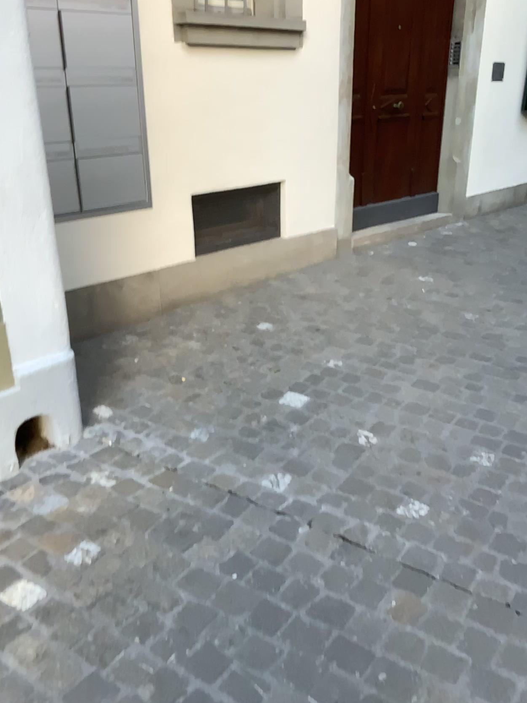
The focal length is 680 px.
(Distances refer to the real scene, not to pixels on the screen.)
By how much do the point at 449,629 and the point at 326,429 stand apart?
106cm

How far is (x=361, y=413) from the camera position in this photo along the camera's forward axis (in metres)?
2.76

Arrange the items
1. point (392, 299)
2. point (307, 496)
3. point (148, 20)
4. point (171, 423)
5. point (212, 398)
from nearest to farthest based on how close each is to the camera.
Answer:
point (307, 496), point (171, 423), point (212, 398), point (148, 20), point (392, 299)

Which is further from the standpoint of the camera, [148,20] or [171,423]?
[148,20]

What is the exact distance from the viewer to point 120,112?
3352 millimetres

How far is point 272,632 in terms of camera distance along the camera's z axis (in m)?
1.69

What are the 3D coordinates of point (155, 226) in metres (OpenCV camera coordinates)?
(-0.59, -0.67, 3.65)

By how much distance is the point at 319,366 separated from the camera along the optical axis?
10.5 ft

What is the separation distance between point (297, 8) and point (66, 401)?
9.53 ft

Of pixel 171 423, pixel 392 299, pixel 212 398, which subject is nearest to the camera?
pixel 171 423

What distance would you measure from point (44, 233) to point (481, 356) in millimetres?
2093

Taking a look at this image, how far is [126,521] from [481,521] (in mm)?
1110

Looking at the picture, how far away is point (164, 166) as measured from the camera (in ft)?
11.8

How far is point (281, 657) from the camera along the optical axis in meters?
1.61

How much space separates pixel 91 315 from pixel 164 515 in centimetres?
162

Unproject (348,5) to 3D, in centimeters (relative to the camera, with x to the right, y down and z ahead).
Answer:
(55, -223, 438)

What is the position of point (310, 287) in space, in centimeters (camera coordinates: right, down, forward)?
(30, -41, 430)

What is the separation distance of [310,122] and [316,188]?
0.43 metres

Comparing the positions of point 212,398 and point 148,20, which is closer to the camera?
point 212,398

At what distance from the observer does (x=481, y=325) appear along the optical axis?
12.1 feet

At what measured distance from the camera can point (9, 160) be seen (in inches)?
83.4

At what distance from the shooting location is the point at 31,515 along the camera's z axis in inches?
84.3

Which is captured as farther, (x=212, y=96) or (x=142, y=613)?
(x=212, y=96)
